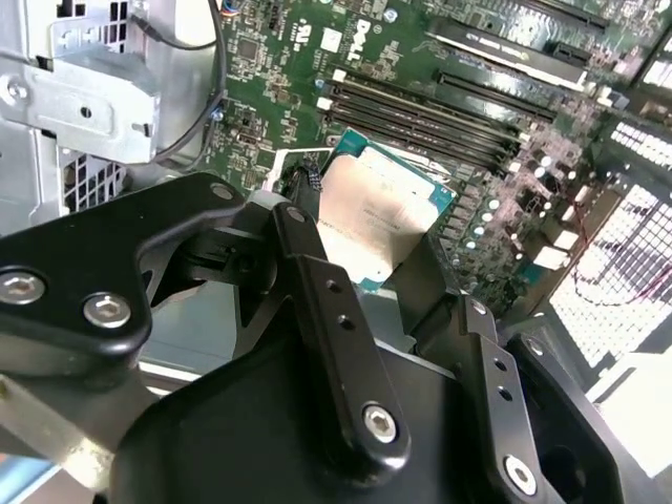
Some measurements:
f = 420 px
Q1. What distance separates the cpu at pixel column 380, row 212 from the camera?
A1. It's roughly 15.2 cm from the lens.

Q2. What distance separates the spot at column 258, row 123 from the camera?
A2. It's roughly 31.3 cm from the lens.

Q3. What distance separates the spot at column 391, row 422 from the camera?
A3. It's roughly 6.6 cm from the lens.

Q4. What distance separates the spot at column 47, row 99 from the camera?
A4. It's roughly 22.6 cm from the lens.

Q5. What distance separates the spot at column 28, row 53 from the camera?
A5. It's roughly 21.6 cm from the lens.

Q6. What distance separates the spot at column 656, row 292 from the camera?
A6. It's roughly 24.9 cm from the lens.

